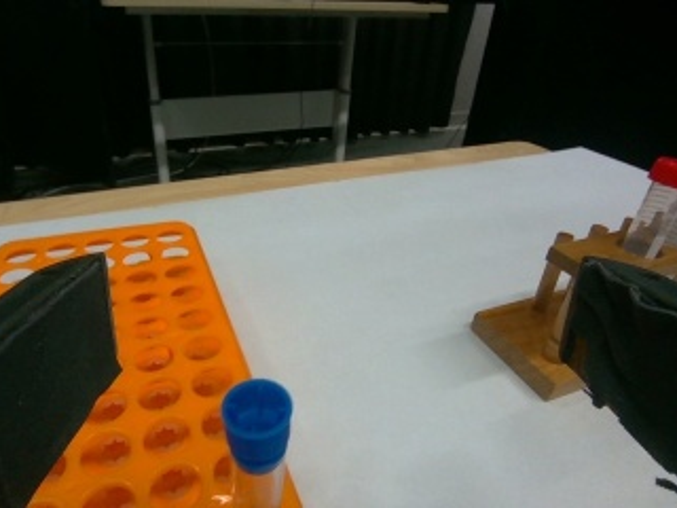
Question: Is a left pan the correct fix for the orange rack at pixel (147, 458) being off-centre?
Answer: yes

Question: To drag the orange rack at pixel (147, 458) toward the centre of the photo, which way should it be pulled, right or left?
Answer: right

